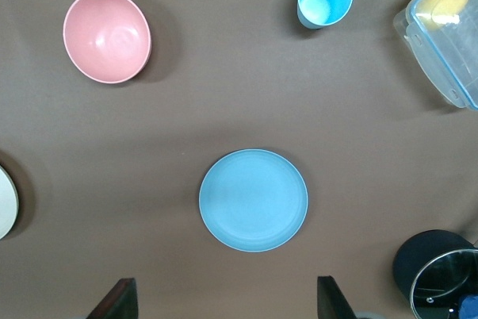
Do we move right or left to line up with the blue plate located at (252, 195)?
A: left
B: right
-> B
In gripper-forward terms, how far away is the blue plate from the tips?
A: 41.7cm
B: 191.5cm
C: 115.2cm
D: 69.4cm
-> A
